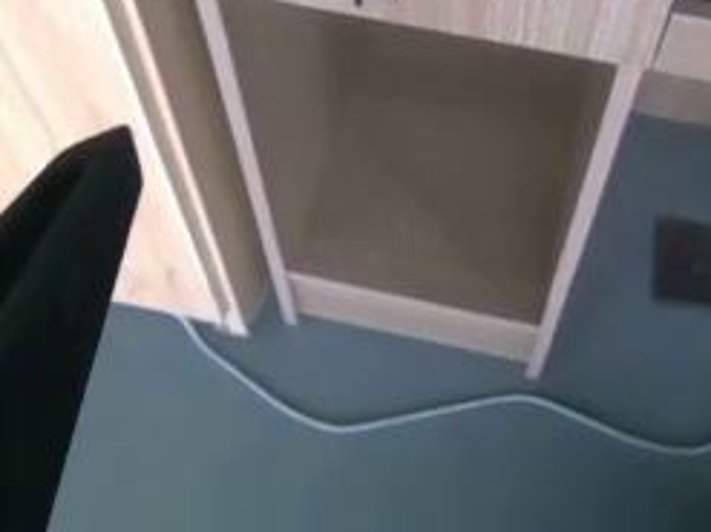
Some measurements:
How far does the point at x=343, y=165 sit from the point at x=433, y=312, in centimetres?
Somewhere around 19.5 cm.
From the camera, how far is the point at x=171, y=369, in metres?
Depth: 1.123 m.
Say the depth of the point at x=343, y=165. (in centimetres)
Around 106.5 cm.
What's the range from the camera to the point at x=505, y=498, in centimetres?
Around 103.7 cm.
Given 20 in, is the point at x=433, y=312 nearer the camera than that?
no
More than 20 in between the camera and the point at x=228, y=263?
yes
